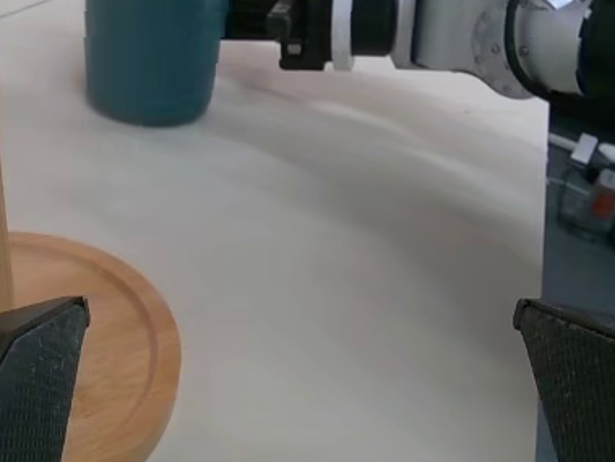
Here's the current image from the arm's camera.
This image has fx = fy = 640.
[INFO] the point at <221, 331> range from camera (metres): 0.249
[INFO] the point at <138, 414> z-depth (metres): 0.192
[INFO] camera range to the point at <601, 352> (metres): 0.082
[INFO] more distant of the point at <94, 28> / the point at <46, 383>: point at <94, 28>
